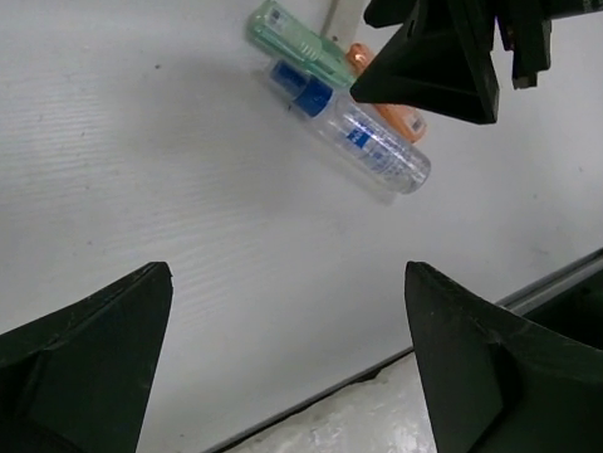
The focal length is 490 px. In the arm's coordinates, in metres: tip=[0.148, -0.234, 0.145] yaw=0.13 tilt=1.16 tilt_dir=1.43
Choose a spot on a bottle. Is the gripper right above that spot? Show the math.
Bottle: at (352, 126)
Going straight down, the gripper lands at: (158, 291)
Gap right in the picture ≈ 0.116 m
Gap up in the picture ≈ 0.109 m
Picture right, in the arm's axes = (cos(yaw), sin(yaw)) = (cos(0.13), sin(0.13)) = (0.992, 0.130)
Picture up, in the arm's axes = (-sin(yaw), cos(yaw)) = (-0.130, 0.992)
Move = gap right × picture right + gap up × picture up = 0.116 × (0.992, 0.130) + 0.109 × (-0.130, 0.992) = (0.101, 0.123) m
Target = tip + move = (0.148, -0.234) + (0.101, 0.123) = (0.249, -0.111) m
Distance to move = √(0.101² + 0.123²) = 0.159 m
Lined up (within 0.02 m)? 0.159 ≥ 0.02, so no
